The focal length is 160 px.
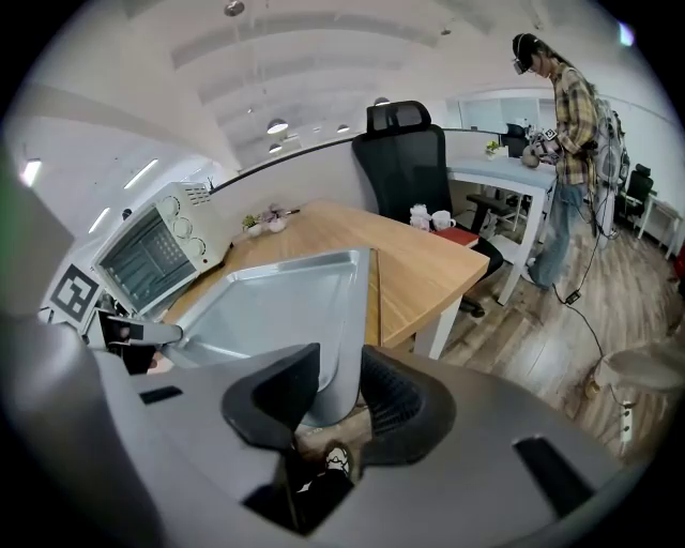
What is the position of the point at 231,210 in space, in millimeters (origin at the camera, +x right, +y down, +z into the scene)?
(-525, -271, 663)

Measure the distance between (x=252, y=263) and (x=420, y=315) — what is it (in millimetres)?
372

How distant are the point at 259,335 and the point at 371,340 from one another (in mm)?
127

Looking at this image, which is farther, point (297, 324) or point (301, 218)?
point (301, 218)

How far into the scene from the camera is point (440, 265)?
18.8 cm

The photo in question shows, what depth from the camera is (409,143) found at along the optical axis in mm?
699

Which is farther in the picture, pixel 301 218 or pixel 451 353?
pixel 451 353

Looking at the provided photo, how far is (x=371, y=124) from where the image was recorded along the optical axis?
648 millimetres

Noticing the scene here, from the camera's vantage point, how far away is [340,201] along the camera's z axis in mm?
855

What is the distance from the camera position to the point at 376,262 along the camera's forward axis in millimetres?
233

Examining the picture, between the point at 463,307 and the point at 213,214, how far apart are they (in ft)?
4.326

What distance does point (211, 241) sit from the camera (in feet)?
1.216

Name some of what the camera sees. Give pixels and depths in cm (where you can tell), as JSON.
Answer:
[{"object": "person", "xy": [567, 107]}, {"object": "black office chair", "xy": [412, 160], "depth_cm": 72.9}, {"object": "tray", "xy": [278, 301], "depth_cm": 20.7}]

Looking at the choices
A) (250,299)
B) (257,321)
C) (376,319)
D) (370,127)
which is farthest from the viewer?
(370,127)

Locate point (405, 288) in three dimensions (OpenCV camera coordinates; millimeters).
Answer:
(73, 25, 179)

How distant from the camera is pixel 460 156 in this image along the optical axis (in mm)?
1057

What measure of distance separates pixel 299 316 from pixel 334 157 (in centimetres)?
83.1

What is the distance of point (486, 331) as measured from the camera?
696 millimetres
